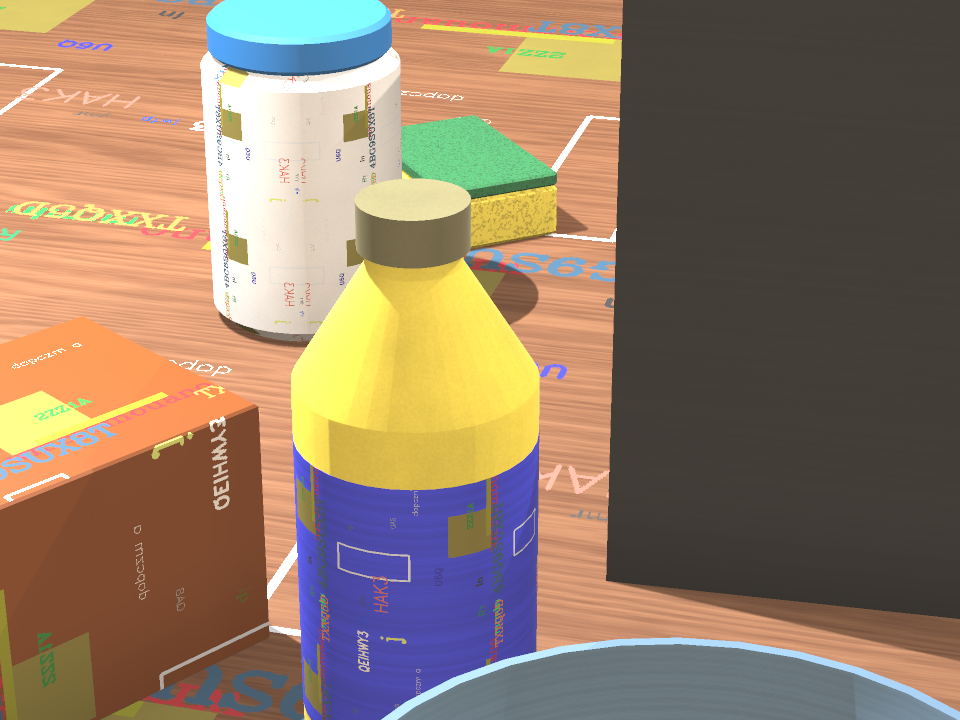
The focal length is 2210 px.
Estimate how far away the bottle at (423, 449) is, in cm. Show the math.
True span ~ 6.5 cm
Edge pixels: (293, 449), (538, 449)
Span in pixels = 538 - 293 = 245 px
Distance = focal length * true span / span in pixels = 2210 * 6.5 / 245 = 58.6 cm
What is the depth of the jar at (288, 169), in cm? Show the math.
True span ~ 7.6 cm
Edge pixels: (207, 171), (401, 168)
Span in pixels = sqrt((401 - 207)**2 + (171 - 168)**2) = 194 px
Distance = focal length * true span / span in pixels = 2210 * 7.6 / 194 = 86.6 cm
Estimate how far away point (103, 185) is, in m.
1.04
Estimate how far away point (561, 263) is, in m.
0.95
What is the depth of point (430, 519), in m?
0.57
